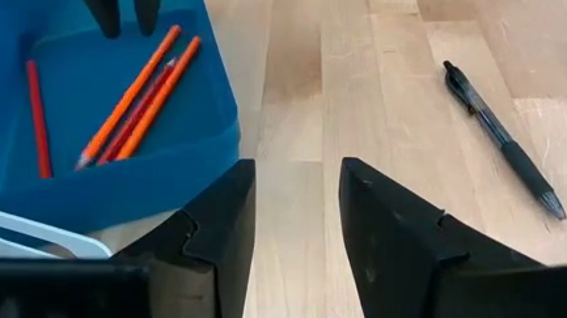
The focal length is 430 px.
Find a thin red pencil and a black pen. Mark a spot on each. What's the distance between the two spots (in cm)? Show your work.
Thin red pencil: pixel (43, 156), depth ≈ 31.5 cm
Black pen: pixel (457, 81), depth ≈ 32.0 cm
Offset in the image plane ≈ 31.6 cm
Depth offset = 32.0 − 31.5 = 0.5 cm
Straight-line distance = √(offset in the image plane² + depth offset²) = √(31.6² + 0.5²) = 31.6 cm
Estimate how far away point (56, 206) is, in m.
0.243
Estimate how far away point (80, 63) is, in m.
0.393
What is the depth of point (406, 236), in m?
0.068
